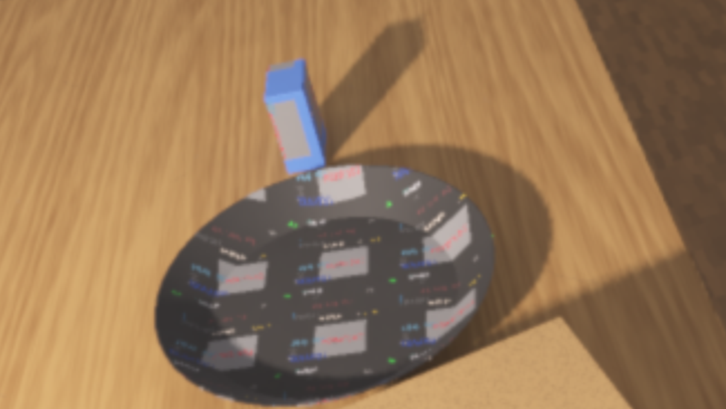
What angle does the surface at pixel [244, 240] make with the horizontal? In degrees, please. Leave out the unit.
43
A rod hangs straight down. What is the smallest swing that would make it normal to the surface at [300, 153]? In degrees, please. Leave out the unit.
90
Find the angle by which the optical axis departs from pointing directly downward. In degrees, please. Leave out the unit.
53
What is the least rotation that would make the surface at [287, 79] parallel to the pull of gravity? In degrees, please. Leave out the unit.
90
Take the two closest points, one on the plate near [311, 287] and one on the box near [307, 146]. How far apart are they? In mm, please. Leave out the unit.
42
